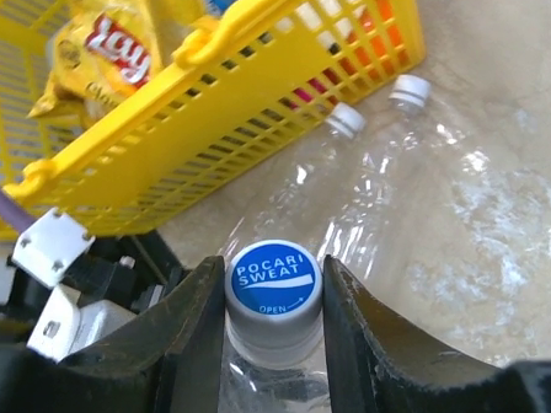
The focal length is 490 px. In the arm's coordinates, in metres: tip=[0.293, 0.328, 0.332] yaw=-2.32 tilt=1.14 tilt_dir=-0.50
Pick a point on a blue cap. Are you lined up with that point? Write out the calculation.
Blue cap: at (272, 285)
Going straight down, the gripper lands at: (274, 263)
Gap right in the picture ≈ 0.009 m
Gap up in the picture ≈ -0.008 m
Picture right, in the arm's axes = (cos(yaw), sin(yaw)) = (cos(-2.32), sin(-2.32)) = (-0.681, -0.732)
Picture up, in the arm's axes = (-sin(yaw), cos(yaw)) = (0.732, -0.681)
Move = gap right × picture right + gap up × picture up = 0.009 × (-0.681, -0.732) + (-0.008) × (0.732, -0.681) = (-0.012, -0.001) m
Target = tip + move = (0.293, 0.328) + (-0.012, -0.001) = (0.281, 0.327) m
Distance to move = √((-0.012)² + (-0.001)²) = 0.012 m
Lined up (within 0.02 m)? 0.012 < 0.02, so yes
